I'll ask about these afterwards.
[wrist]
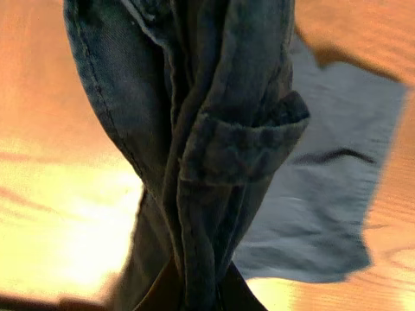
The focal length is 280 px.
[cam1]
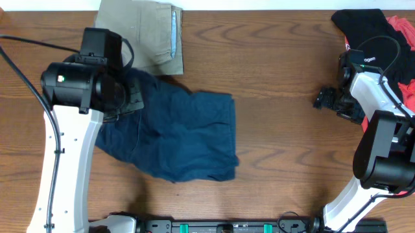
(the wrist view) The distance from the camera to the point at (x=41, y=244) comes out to 36.1 centimeters.
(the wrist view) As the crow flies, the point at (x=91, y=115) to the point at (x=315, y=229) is 33.4 centimeters.
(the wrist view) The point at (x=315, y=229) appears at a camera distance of 39.3 centimeters.
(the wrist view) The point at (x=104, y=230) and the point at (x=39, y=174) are 10.8 centimeters apart.
